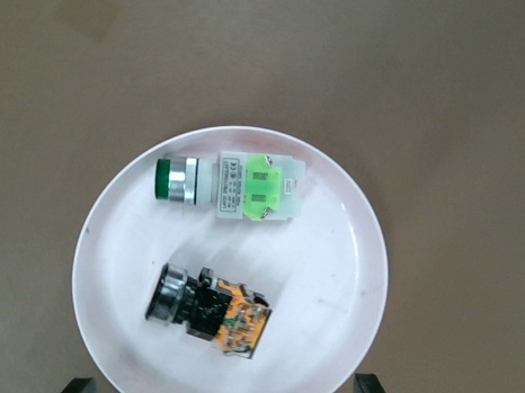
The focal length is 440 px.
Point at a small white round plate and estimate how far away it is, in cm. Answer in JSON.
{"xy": [317, 264], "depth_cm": 27.7}
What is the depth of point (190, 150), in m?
0.246
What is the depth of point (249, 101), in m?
0.260
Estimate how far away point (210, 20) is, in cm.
25.2
